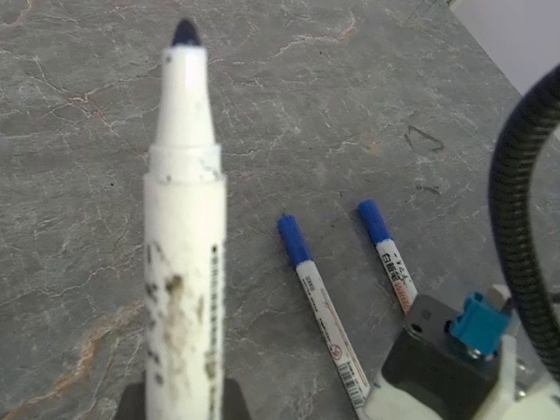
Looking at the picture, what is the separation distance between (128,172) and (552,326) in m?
0.237

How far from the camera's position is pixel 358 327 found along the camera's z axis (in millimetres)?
326

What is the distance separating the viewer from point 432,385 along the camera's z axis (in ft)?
0.592

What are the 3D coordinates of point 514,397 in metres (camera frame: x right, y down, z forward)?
(0.077, 0.060, 0.179)

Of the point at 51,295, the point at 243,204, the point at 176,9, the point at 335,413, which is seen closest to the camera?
the point at 51,295

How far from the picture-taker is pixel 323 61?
47.8 centimetres

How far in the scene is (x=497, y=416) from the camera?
0.173 meters

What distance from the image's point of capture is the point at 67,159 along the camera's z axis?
0.271m

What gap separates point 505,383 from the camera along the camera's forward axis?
0.172 m

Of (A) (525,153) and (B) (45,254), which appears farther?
(B) (45,254)

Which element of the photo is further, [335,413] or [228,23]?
[228,23]

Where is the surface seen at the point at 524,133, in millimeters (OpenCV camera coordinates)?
(62, -20, 133)

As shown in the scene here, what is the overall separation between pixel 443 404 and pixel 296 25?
41.1 centimetres

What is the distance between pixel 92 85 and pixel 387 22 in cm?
42.3

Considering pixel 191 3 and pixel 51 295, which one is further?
pixel 191 3

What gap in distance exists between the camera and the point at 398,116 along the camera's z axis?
1.602 ft

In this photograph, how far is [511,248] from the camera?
0.155 meters

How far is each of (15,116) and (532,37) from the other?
0.711 meters

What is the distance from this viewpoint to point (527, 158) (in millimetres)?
137

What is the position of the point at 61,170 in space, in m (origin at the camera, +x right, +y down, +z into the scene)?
(-0.150, -0.025, 0.264)

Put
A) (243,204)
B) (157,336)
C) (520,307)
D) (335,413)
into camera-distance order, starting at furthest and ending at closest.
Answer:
(243,204) > (335,413) > (520,307) > (157,336)

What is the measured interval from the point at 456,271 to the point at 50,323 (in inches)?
12.73

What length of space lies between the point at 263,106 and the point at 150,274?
1.141 feet
